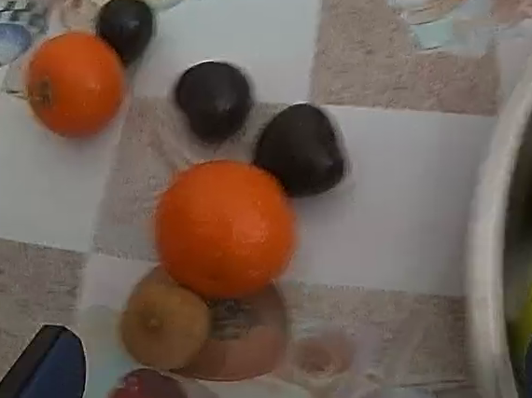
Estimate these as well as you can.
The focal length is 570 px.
If something struck the small brown fruit at [165, 322] on its left as seen in the photo, would the small brown fruit at [165, 322] move toward the edge or the middle of the frame?
Answer: the middle
If you convert top-origin pixel y to y-up coordinates using y' = height - y, which has the smaller y', the big orange at [222, 221] or the small brown fruit at [165, 322]?
Answer: the small brown fruit
Printing this photo line by line beginning at the top, would the small brown fruit at [165, 322] start printing earlier than the big orange at [222, 221]?
Answer: no
